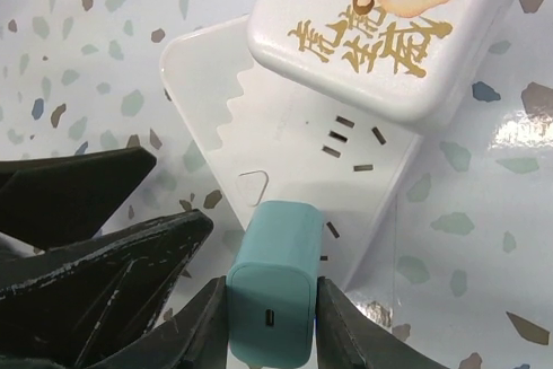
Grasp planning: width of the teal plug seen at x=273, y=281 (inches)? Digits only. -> 1.0
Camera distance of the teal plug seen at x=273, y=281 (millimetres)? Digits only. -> 130
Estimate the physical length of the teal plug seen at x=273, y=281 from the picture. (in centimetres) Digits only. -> 5.7
